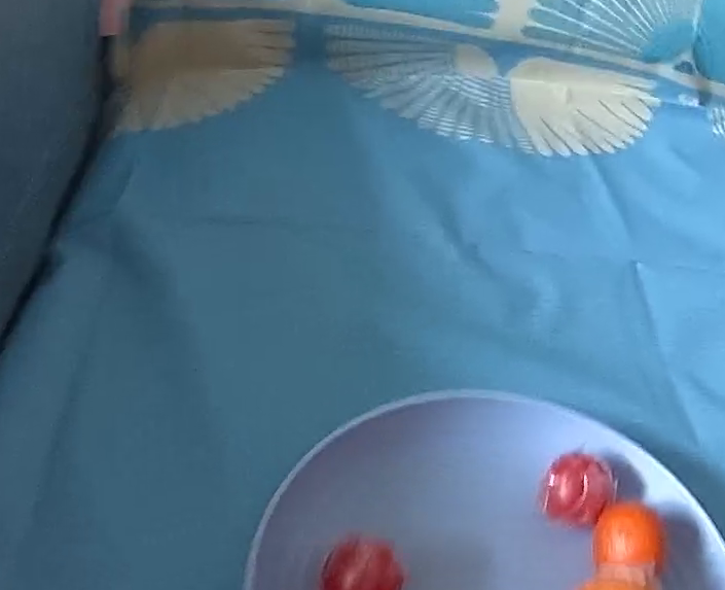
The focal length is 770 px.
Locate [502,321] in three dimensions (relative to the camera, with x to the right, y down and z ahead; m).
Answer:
(0.074, 0.013, 0.404)

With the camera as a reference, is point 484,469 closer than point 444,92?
Yes

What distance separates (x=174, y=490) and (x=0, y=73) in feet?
0.806

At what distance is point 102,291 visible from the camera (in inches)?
15.28

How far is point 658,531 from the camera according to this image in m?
0.278

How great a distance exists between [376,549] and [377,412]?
0.208 ft

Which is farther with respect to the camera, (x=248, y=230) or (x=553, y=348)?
(x=248, y=230)

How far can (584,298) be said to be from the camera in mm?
426

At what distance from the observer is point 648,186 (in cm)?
52.2

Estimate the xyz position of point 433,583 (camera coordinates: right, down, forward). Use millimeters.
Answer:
(28, 110, 279)

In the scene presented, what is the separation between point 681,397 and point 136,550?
281mm

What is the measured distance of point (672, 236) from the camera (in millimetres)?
483

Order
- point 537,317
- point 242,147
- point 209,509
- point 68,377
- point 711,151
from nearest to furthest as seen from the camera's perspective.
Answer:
point 209,509, point 68,377, point 537,317, point 242,147, point 711,151

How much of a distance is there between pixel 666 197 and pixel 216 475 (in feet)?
1.234

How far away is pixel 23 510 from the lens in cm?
28.1

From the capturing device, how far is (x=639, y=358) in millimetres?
396

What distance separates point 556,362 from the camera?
1.267 ft

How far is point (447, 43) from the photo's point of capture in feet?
1.954

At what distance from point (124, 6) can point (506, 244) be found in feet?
1.077

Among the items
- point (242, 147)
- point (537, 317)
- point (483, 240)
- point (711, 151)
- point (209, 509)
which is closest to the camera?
point (209, 509)

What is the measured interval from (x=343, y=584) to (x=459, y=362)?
148mm

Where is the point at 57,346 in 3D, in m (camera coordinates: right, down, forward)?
(-0.150, 0.021, 0.356)

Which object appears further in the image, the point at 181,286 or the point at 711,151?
the point at 711,151
